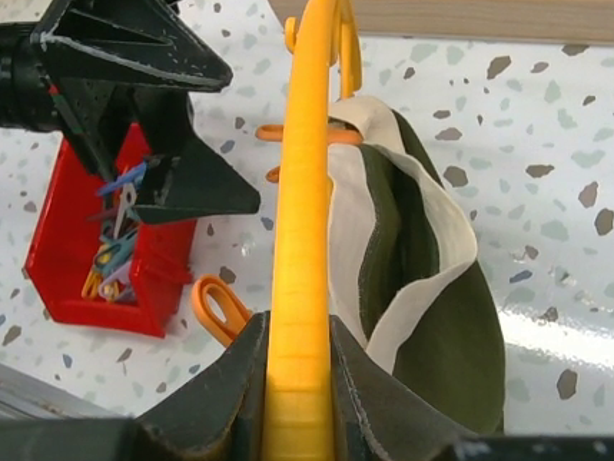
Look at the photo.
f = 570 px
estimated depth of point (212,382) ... 95 millimetres
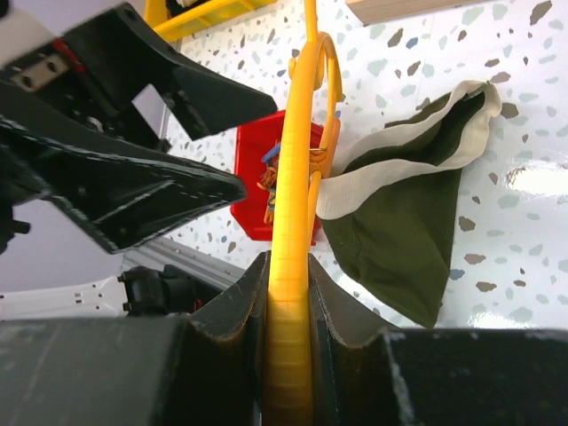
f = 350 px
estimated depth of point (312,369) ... 74 millimetres
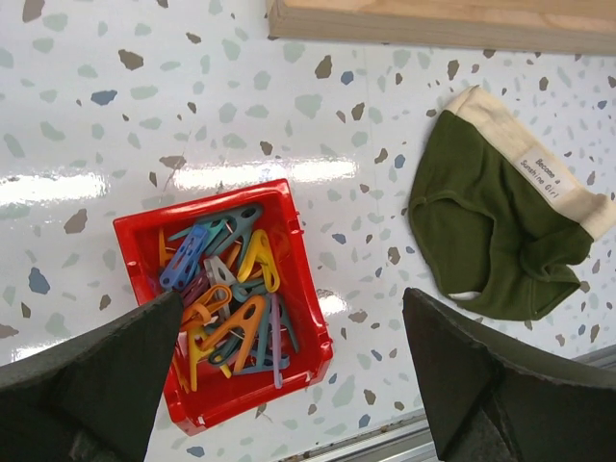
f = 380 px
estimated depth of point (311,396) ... 367 millimetres
